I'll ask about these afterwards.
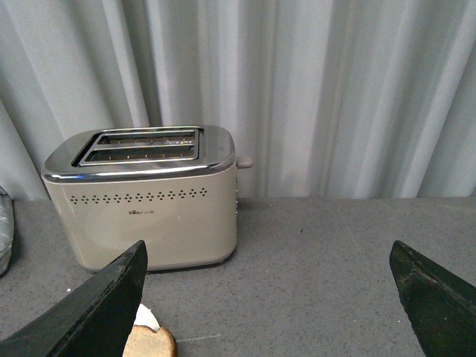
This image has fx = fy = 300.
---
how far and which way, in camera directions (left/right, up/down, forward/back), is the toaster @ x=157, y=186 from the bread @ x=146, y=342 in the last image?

Right 0.5 cm / up 17.4 cm / forward 3.4 cm

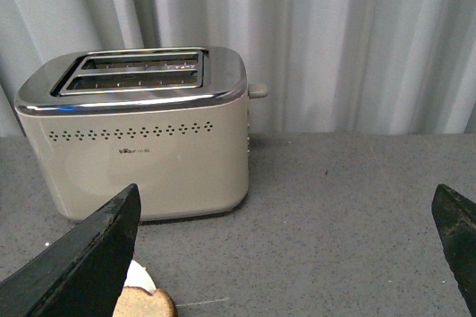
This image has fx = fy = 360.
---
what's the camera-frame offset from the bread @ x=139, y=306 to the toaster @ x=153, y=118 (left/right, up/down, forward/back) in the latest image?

Right 0.5 cm / up 17.5 cm / forward 3.4 cm

